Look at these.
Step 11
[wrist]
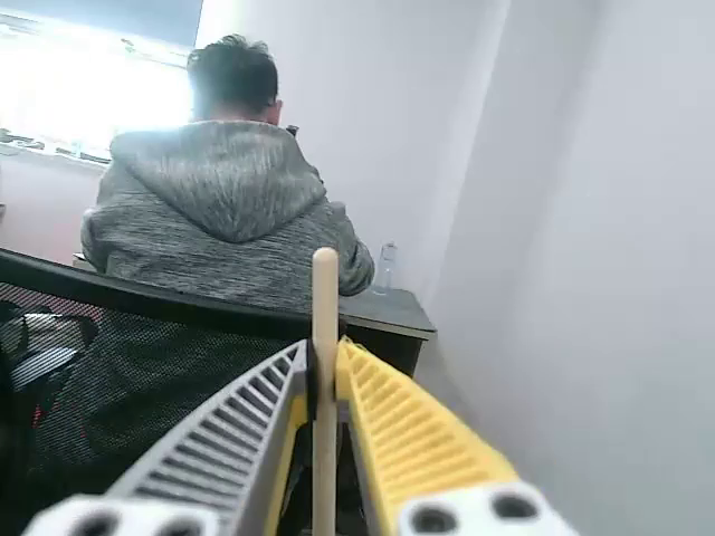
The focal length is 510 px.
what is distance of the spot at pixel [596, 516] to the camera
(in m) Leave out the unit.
0.95
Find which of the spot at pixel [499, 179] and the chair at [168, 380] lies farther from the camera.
spot at pixel [499, 179]
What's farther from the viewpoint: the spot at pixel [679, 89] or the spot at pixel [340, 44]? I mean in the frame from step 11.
spot at pixel [340, 44]
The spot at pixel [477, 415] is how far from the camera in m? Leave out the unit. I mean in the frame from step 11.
1.40
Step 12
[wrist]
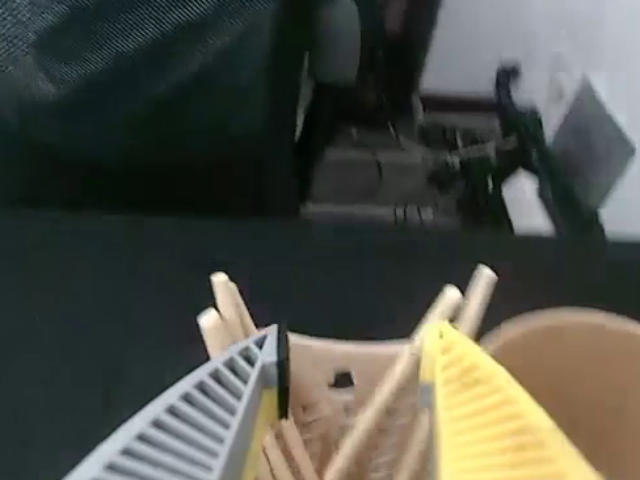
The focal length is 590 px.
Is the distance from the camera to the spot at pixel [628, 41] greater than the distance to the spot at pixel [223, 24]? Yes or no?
yes
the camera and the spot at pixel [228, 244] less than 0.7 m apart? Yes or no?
yes
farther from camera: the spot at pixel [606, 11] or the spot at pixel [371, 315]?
spot at pixel [606, 11]
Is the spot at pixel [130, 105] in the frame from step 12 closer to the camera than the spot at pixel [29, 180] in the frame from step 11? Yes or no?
yes
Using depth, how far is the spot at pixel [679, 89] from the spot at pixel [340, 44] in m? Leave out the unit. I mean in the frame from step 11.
1.16
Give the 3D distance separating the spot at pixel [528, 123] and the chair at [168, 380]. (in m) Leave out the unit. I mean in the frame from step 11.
1.17
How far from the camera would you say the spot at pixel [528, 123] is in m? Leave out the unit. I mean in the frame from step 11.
1.38
